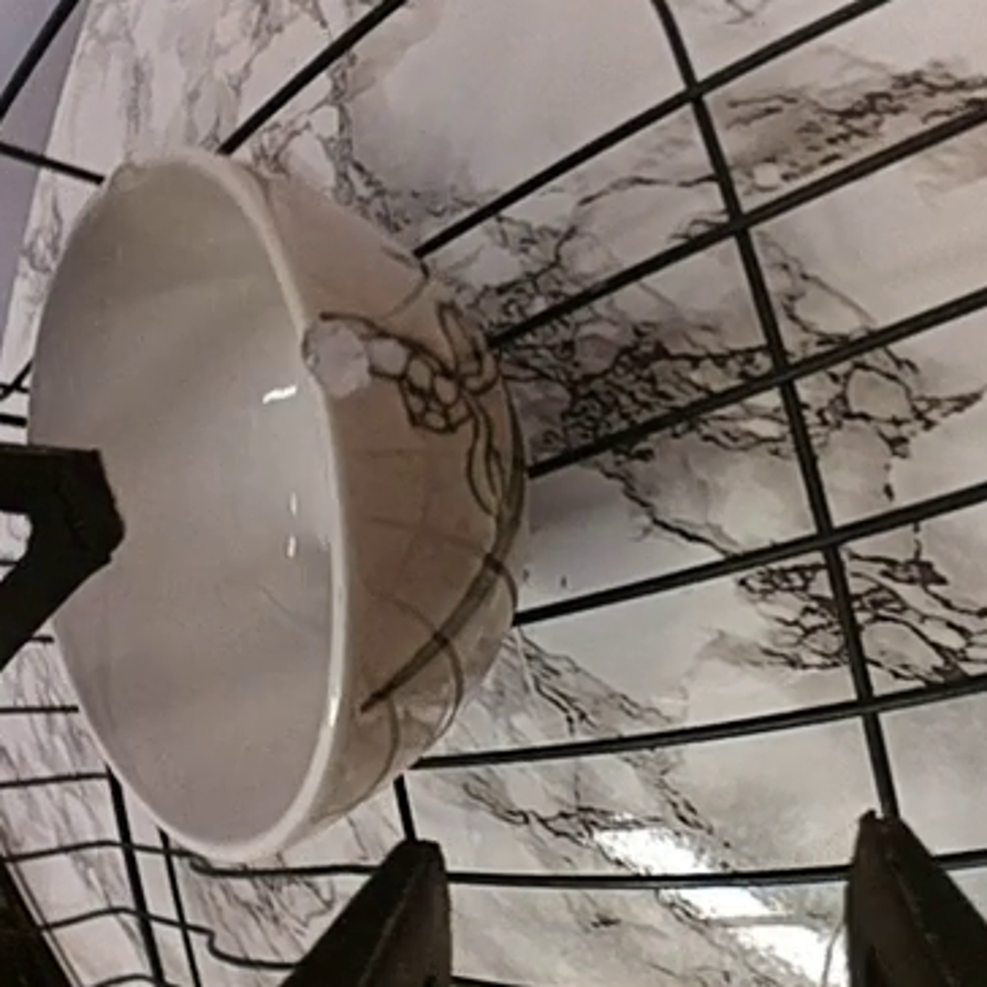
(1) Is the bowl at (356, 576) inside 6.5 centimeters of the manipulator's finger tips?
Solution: Yes
